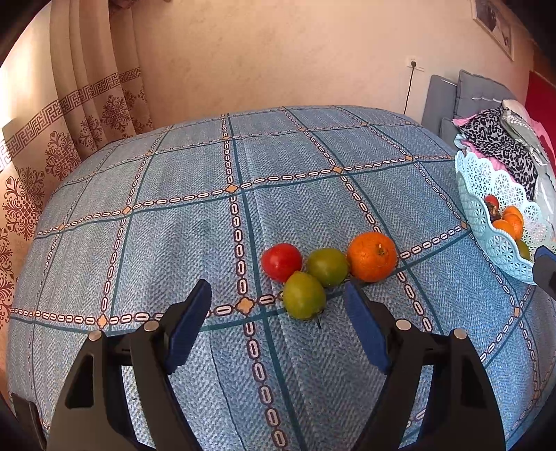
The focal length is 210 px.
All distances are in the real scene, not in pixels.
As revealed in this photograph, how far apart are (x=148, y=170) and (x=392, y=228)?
30.6cm

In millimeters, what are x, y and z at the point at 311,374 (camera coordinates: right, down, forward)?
(23, 92, 110)

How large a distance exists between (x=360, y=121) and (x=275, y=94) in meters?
0.768

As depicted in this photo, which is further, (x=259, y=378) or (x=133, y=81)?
(x=133, y=81)

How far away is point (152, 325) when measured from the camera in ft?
0.228

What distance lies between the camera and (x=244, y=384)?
0.106 meters

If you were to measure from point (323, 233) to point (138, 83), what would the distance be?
41.24 inches

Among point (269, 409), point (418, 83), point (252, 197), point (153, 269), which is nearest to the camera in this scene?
point (269, 409)

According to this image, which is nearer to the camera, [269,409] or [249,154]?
[269,409]

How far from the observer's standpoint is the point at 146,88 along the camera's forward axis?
73.9 centimetres

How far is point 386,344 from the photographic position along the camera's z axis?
63 mm

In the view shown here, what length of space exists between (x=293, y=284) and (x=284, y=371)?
58 mm

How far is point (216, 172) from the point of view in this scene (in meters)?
0.246

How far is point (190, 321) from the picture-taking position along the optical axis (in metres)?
0.082

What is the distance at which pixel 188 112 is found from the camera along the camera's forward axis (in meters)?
0.905

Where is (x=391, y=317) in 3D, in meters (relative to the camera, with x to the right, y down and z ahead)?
(0.049, 0.038, 0.075)

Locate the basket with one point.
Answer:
[486, 187]

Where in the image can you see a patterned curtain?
(80, 115)

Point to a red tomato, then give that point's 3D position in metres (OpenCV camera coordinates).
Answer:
(280,260), at (0.004, 0.022, 0.142)

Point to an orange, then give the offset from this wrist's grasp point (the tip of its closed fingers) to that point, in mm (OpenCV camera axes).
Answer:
(371, 255), offset (66, -15, 6)

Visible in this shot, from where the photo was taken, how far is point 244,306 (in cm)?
14.2
